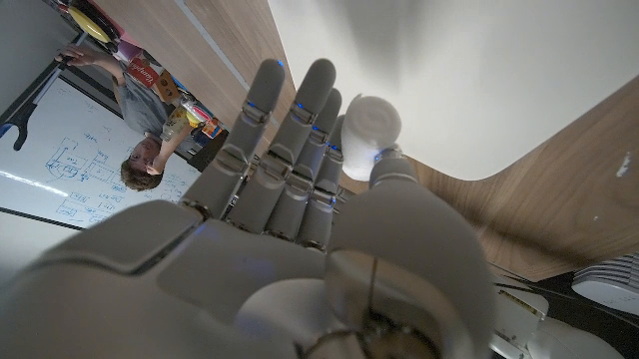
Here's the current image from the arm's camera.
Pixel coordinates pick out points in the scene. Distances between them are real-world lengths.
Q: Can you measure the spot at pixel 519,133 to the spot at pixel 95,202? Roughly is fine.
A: around 2.21m
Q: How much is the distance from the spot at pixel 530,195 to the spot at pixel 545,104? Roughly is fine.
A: around 0.14m
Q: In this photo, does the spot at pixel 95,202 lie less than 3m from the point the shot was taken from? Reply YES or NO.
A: YES
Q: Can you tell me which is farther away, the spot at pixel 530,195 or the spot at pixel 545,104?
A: the spot at pixel 530,195
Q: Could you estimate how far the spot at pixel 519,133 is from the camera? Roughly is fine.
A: around 0.15m
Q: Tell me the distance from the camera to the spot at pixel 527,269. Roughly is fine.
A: around 0.39m
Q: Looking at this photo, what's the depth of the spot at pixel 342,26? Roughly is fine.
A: around 0.16m
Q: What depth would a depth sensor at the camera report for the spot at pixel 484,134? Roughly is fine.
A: around 0.17m
